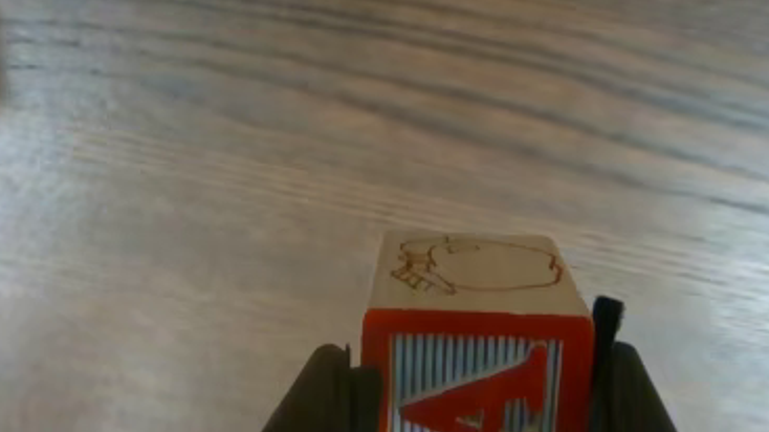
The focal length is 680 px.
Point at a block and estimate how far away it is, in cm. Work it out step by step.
Position in the image: (476, 324)
Opposite edges: (380, 369), (590, 377)
Apparent span = √((590 − 380)² + (377 − 369)²) = 210 px
Physical span ≈ 2.6 cm
Distance from the camera = focal length × physical span ÷ apparent span = 680 × 2.6 ÷ 210 = 8.4 cm
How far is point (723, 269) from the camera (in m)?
0.17
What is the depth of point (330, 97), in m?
0.16
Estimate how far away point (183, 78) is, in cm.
16.1
